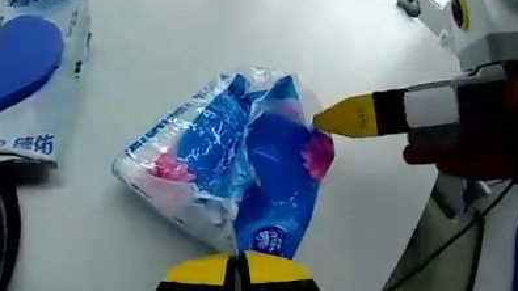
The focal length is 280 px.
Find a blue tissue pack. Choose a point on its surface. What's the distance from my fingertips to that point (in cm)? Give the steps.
Where the fingertips would meet: at (233, 239), depth: about 12.4 cm
Blue tissue pack: at (234, 165), depth: about 13.9 cm
Forward = object depth - fingertip depth = 13.9 - 12.4 = 1.5 cm
Right of the fingertips: about 0.0 cm
Down from the fingertips: about -3.4 cm
Distance = sqrt(forward^2 + right^2 + down^2) = sqrt(1.5^2 + 0.0^2 + (-3.4)^2) = 3.7 cm
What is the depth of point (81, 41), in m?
0.190
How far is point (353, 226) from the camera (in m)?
0.189
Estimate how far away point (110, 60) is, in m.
0.205
